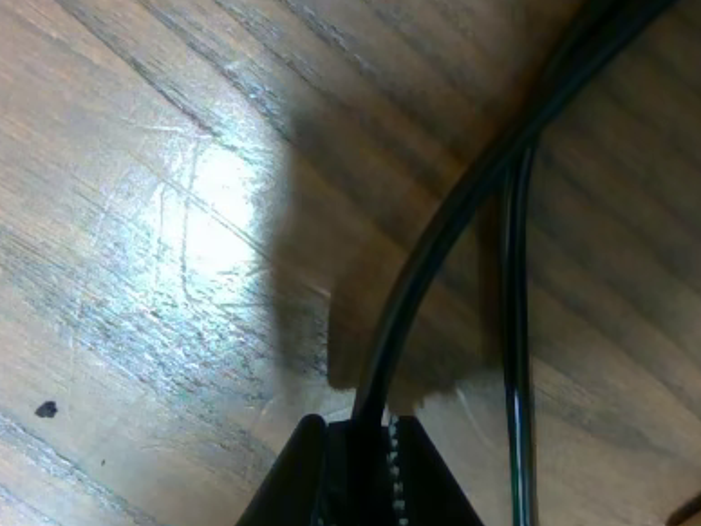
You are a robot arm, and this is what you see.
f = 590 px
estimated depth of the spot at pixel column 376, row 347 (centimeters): 9.9
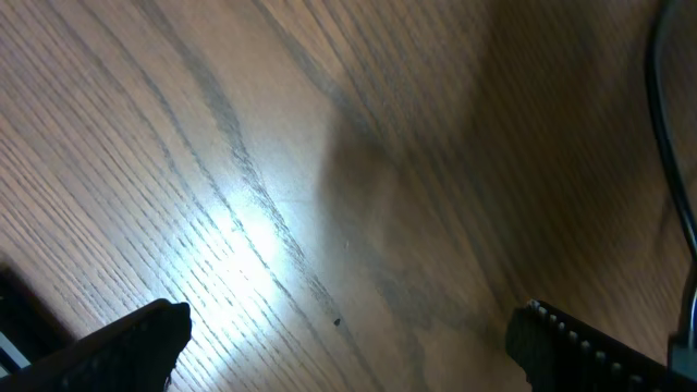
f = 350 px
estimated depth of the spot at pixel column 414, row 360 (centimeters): 19.4
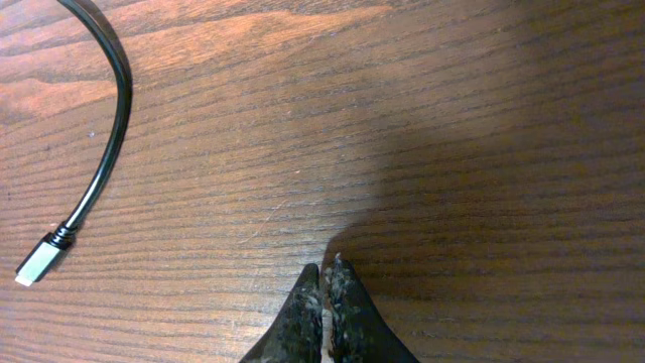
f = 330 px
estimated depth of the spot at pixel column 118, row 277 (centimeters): 13.3
